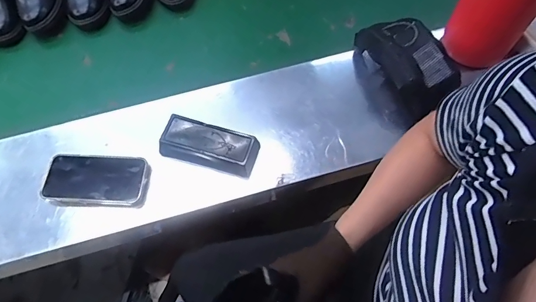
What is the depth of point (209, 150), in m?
0.592
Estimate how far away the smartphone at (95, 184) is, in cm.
61.2
